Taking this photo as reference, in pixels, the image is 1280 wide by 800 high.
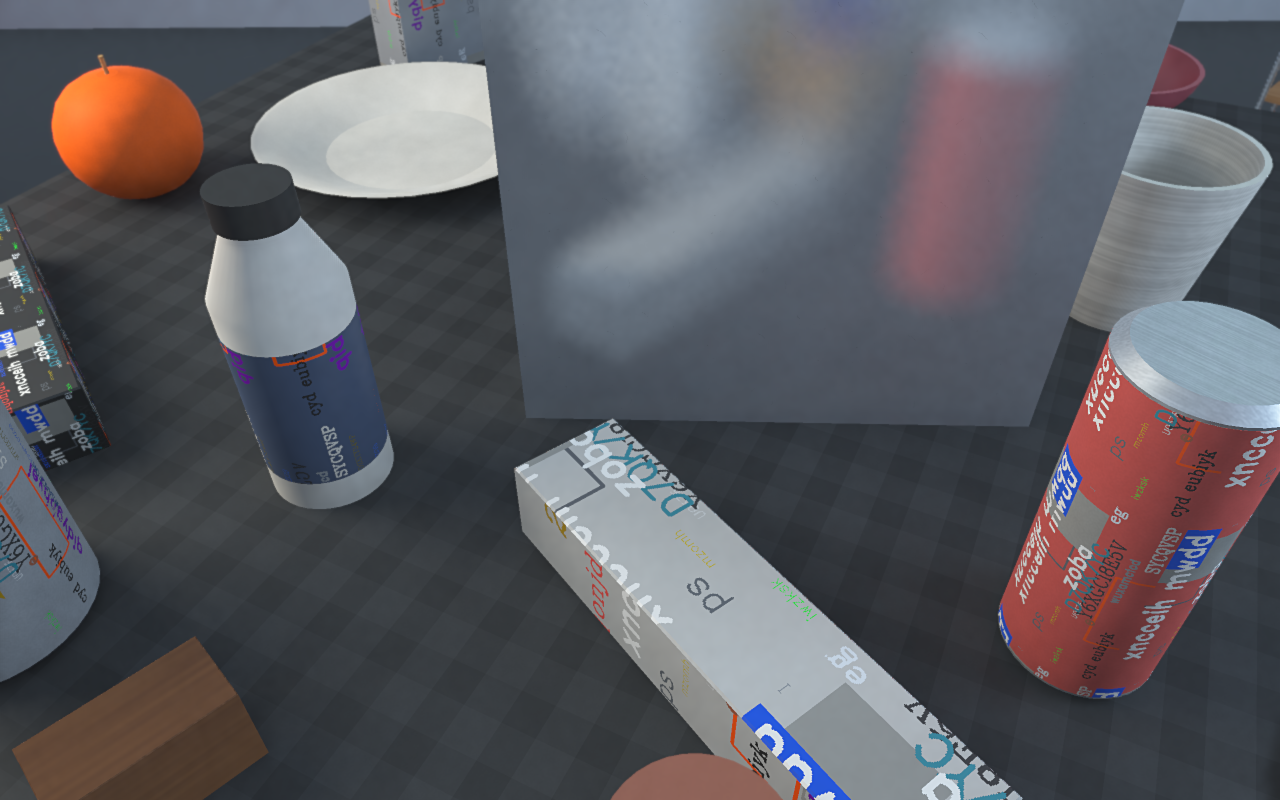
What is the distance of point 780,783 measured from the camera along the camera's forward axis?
27.7 centimetres

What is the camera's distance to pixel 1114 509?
0.271 meters

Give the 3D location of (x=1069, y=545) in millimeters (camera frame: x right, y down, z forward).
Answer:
(132, 45, 291)

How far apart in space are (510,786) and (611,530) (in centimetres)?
8.9

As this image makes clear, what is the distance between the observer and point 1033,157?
0.341m

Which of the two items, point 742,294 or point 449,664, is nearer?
point 449,664

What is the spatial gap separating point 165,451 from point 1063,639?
14.52 inches

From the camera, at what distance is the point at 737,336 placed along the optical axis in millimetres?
399

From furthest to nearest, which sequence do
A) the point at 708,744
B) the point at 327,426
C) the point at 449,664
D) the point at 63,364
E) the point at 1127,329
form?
the point at 63,364 → the point at 327,426 → the point at 449,664 → the point at 708,744 → the point at 1127,329

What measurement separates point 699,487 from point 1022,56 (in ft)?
0.661

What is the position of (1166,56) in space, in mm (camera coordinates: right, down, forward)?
(371, -242, 668)

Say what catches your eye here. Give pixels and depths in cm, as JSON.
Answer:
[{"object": "bottle", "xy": [293, 341], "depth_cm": 33.7}, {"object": "can", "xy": [1146, 495], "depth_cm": 26.2}]

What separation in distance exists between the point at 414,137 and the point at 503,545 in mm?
362

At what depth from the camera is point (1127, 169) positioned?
489mm

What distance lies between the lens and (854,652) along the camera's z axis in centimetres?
29.6

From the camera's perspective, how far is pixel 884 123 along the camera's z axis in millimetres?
334

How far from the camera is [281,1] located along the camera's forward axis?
10.386 ft

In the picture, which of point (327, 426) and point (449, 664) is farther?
point (327, 426)
